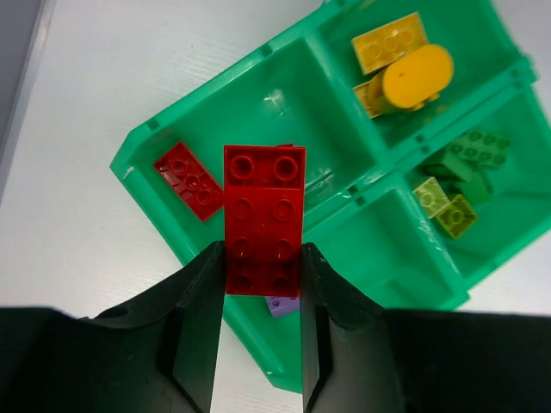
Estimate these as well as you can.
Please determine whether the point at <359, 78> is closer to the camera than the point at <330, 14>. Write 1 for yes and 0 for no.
0
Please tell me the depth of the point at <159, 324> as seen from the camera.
65 millimetres
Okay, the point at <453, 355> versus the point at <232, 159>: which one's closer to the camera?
the point at <453, 355>
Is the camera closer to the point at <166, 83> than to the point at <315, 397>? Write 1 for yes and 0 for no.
0
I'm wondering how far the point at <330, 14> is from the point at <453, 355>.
245 millimetres
